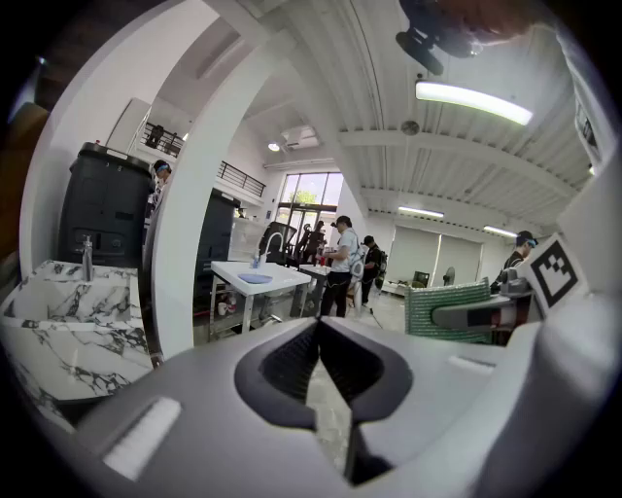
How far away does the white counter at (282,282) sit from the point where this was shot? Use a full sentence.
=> The white counter at (282,282) appears at a camera distance of 0.973 m.
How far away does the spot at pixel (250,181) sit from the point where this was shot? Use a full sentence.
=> The spot at pixel (250,181) appears at a camera distance of 6.102 m.
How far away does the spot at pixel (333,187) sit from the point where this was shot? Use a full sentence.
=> The spot at pixel (333,187) appears at a camera distance of 5.819 m.
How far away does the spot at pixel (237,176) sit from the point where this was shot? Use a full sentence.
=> The spot at pixel (237,176) appears at a camera distance of 5.485 m.
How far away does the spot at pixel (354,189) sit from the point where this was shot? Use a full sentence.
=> The spot at pixel (354,189) appears at a camera distance of 3.326 m.
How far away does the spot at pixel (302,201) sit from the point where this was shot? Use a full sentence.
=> The spot at pixel (302,201) appears at a camera distance of 6.342 m.
